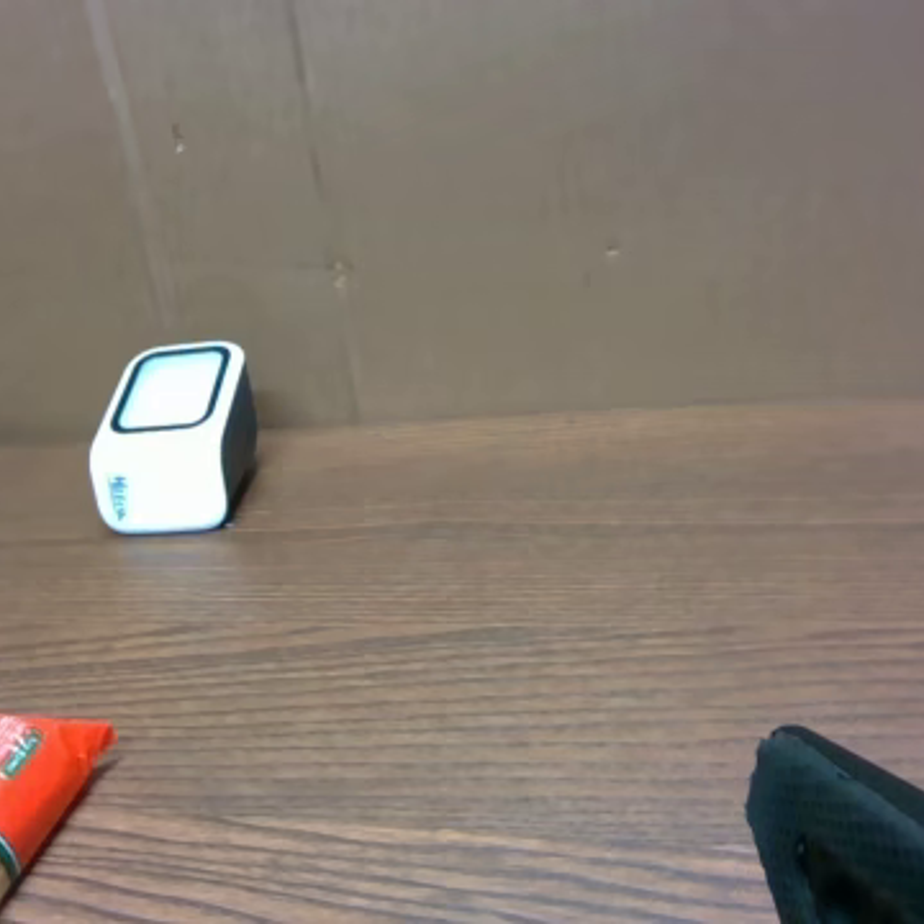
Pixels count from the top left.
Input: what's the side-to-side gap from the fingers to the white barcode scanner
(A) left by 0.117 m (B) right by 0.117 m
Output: (A) left by 0.117 m
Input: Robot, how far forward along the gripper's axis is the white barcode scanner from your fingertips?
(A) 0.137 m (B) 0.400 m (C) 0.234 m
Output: (B) 0.400 m
